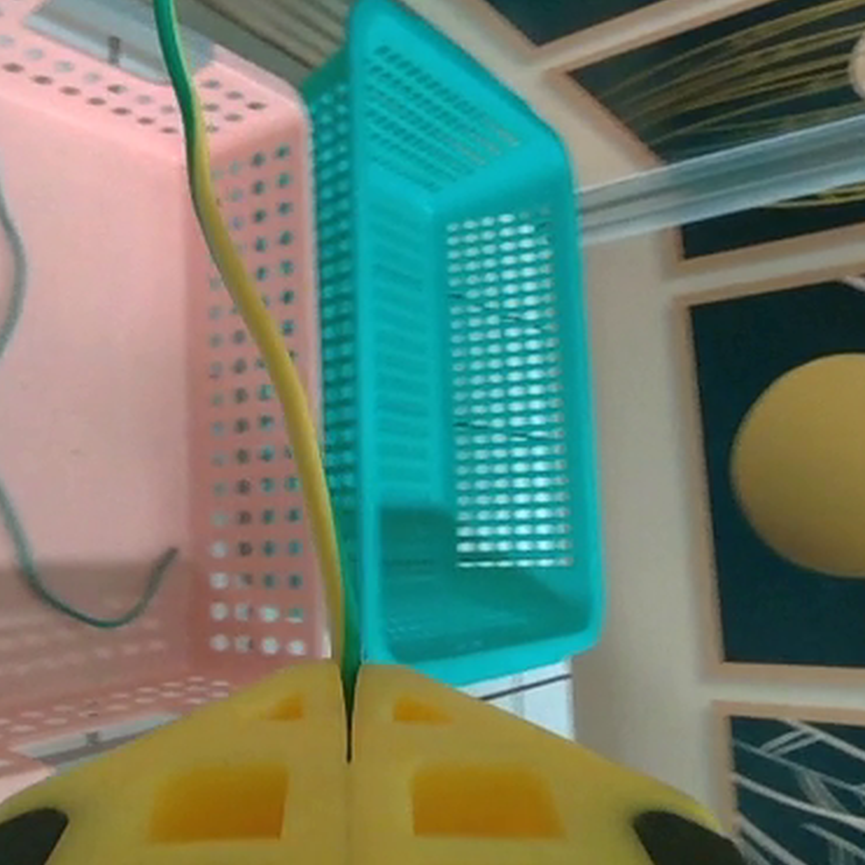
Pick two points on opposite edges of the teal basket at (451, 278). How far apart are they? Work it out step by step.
Real span ≈ 35.5 cm
Edges: (433, 29), (475, 678)
Apparent span = √((475 - 433)² + (678 - 29)²) = 650 px
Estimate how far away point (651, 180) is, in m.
0.830
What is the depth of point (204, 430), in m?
0.468
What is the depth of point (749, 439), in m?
0.780
